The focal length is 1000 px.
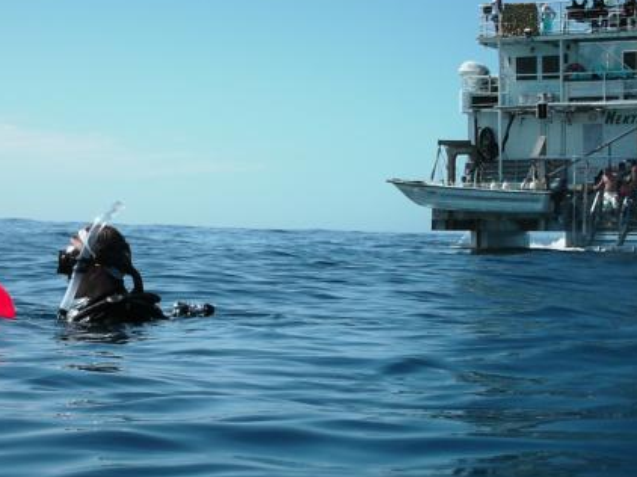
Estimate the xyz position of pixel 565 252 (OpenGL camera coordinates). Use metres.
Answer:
(7.57, -0.44, -31.14)

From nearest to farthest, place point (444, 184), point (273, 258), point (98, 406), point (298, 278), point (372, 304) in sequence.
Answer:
1. point (98, 406)
2. point (372, 304)
3. point (298, 278)
4. point (273, 258)
5. point (444, 184)

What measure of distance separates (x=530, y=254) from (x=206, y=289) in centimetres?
1756

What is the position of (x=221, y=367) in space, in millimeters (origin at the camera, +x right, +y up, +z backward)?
(-845, -1118, -8670)

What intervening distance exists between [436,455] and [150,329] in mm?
6149

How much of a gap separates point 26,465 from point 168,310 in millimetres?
8216

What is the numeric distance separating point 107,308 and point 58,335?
0.98 metres

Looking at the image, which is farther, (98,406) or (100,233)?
(100,233)

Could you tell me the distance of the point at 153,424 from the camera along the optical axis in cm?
613

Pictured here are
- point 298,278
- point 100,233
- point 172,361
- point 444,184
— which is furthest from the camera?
point 444,184

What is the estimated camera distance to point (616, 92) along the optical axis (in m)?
35.0

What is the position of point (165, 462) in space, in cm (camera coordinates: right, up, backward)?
(-80, -117, -520)

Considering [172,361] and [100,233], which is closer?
[172,361]

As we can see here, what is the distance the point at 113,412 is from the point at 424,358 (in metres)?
3.51

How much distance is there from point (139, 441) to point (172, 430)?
369mm

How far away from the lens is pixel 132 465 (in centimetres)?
510

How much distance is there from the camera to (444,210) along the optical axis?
3305 cm

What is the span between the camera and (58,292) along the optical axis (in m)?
15.3

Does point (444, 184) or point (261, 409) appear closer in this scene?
point (261, 409)

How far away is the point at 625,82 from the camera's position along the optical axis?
35096mm

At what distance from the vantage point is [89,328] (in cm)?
1089

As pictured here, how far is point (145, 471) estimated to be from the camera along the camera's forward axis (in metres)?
4.98

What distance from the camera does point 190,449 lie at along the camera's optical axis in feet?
18.2
